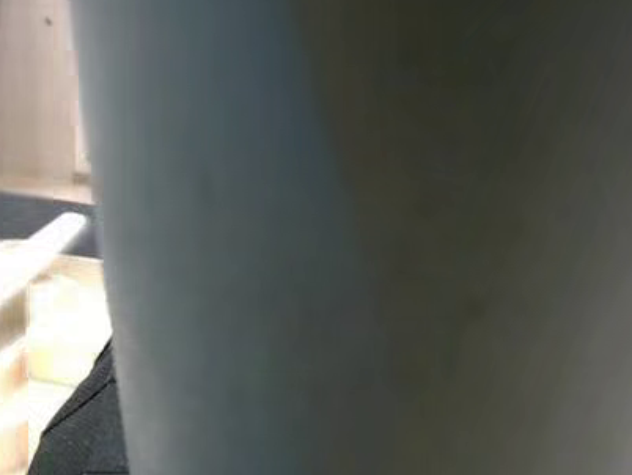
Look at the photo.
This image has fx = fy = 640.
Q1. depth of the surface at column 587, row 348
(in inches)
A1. 2.0in.

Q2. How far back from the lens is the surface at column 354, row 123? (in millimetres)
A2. 41mm.

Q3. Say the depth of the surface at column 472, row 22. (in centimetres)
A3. 3.9cm.

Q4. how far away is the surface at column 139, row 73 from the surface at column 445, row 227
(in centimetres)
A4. 2.4cm.

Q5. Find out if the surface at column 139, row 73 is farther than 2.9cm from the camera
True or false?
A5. True.

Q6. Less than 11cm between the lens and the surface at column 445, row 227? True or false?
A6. True.

